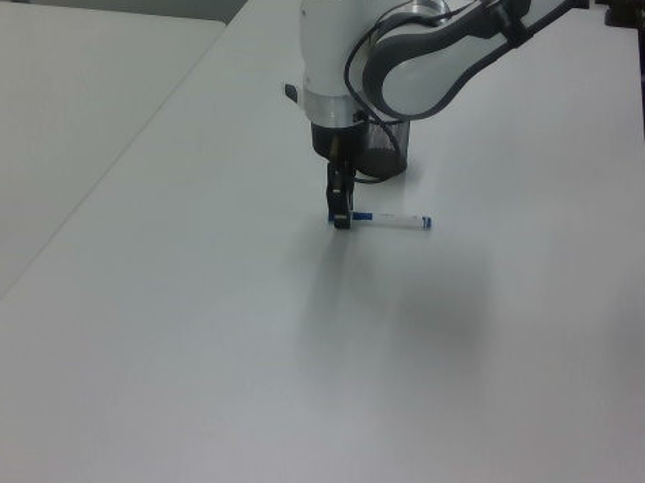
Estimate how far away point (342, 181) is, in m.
1.086
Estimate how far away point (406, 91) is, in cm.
87.9
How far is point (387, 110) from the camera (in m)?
0.913
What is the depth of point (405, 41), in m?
0.876
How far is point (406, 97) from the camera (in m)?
0.883
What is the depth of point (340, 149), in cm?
105.6
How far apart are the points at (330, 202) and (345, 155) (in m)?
0.067
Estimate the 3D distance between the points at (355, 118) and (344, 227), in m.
0.182
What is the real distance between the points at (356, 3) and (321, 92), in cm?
12.1
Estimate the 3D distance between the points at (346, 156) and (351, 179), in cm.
4.9
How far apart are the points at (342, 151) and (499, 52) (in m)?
0.254
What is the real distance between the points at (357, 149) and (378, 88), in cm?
17.3
